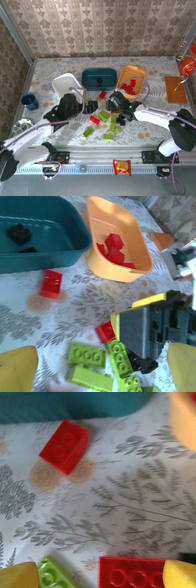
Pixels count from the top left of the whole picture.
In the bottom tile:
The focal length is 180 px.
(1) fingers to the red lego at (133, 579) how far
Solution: 5.9 centimeters.
